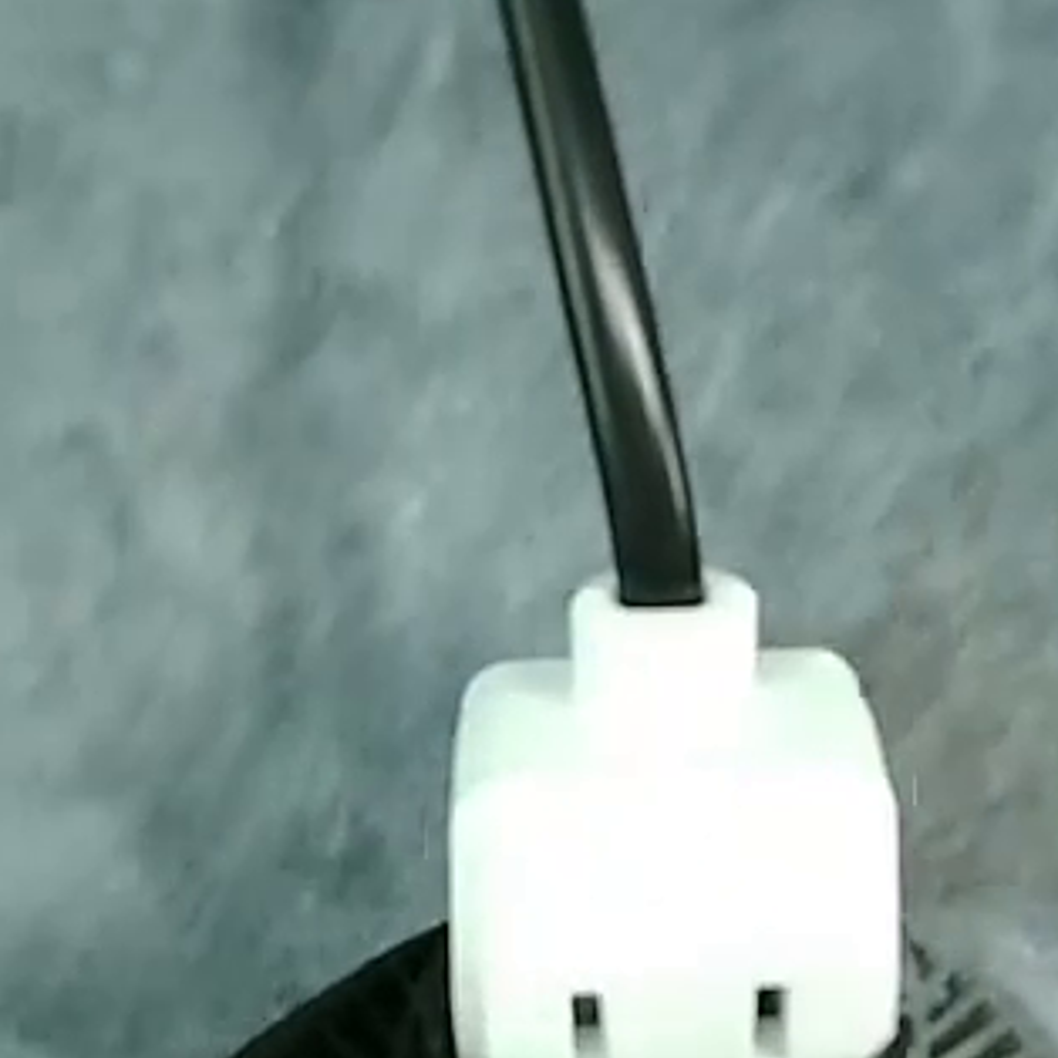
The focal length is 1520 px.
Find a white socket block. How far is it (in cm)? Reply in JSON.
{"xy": [675, 803], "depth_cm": 10.3}
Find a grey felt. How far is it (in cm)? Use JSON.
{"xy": [45, 429], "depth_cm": 12.0}
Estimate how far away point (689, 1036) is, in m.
0.109
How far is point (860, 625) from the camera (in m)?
0.139
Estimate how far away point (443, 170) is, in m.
0.115
